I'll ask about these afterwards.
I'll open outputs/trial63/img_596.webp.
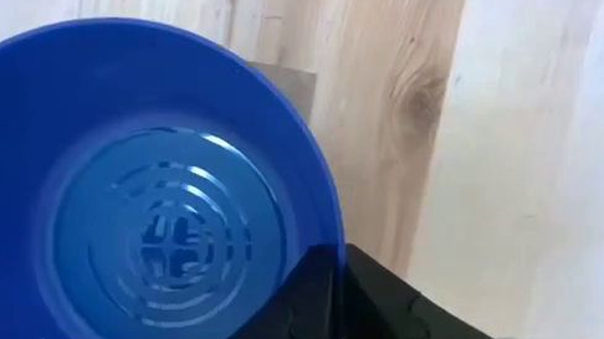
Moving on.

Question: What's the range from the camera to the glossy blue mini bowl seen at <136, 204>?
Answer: 129 mm

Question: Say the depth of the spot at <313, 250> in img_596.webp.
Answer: 100 mm

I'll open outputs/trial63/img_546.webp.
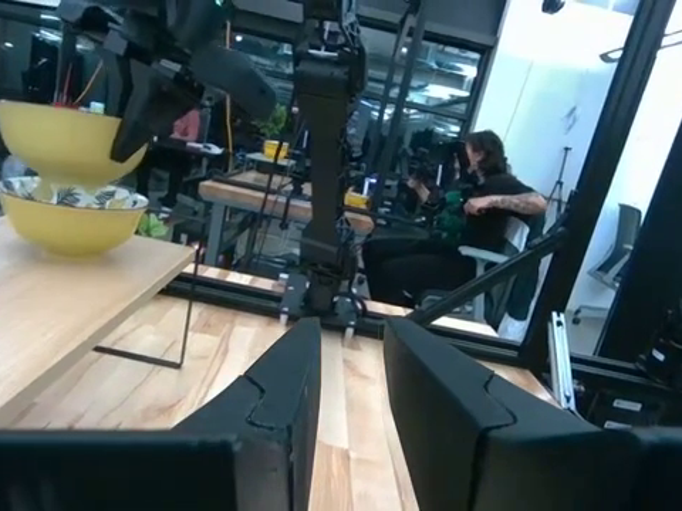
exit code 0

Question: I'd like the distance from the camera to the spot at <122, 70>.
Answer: 331 mm

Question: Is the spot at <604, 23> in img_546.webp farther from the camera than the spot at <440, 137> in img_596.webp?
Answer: yes

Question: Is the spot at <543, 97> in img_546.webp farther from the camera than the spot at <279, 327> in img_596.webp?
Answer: yes

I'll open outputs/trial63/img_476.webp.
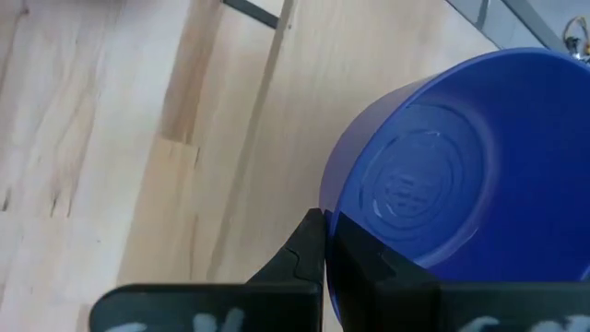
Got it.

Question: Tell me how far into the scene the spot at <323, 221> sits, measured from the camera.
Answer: 93 mm

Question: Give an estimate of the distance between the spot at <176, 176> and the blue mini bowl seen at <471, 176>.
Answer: 228 mm

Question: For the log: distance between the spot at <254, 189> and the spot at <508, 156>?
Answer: 125 mm

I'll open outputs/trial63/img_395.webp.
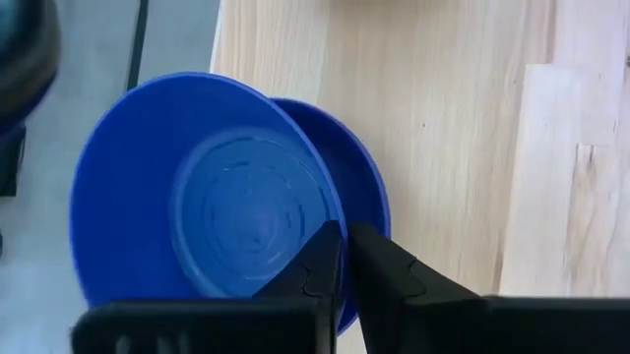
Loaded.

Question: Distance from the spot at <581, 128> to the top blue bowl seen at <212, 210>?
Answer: 299 mm

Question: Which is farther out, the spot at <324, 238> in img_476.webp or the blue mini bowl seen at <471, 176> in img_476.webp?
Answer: the blue mini bowl seen at <471, 176> in img_476.webp

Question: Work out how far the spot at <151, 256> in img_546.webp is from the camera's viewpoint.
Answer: 450 mm

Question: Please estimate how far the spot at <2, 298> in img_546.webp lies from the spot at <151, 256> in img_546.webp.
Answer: 163 mm

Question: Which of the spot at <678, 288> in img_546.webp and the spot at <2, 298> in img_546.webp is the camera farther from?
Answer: the spot at <678, 288> in img_546.webp

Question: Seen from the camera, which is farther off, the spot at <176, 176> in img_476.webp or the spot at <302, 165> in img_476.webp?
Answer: the spot at <176, 176> in img_476.webp

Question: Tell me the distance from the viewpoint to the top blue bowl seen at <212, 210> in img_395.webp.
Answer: 146 mm

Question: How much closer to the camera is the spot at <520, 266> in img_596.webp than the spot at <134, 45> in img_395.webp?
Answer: 1248 mm

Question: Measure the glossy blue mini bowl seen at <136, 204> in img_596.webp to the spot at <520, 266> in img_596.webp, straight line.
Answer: 132 mm

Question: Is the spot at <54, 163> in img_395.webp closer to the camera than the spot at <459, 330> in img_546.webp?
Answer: no

